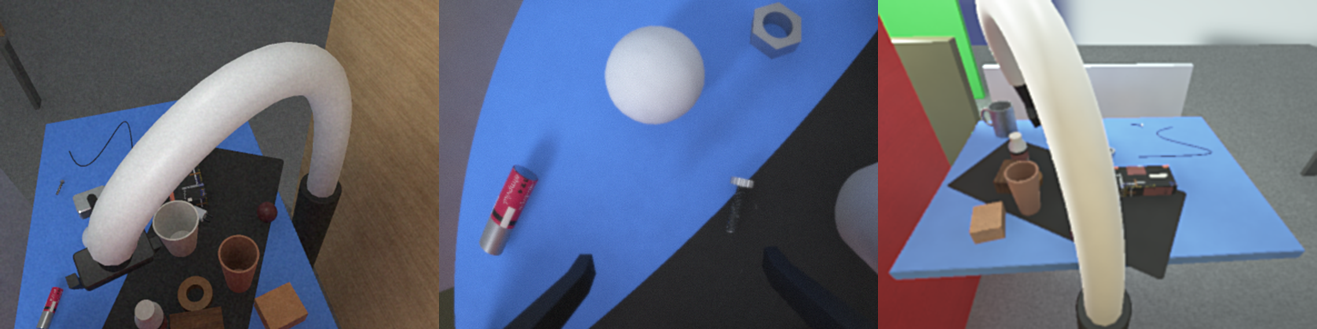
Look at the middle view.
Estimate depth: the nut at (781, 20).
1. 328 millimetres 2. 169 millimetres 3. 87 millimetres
2
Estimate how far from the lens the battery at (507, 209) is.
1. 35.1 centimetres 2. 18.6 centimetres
2
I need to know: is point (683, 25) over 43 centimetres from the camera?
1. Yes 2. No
2
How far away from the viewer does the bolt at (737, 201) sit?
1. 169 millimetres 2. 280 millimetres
1
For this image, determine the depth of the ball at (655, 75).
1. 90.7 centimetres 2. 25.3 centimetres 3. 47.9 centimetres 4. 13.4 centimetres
4
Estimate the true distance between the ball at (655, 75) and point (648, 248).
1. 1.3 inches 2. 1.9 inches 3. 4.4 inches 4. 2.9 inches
3
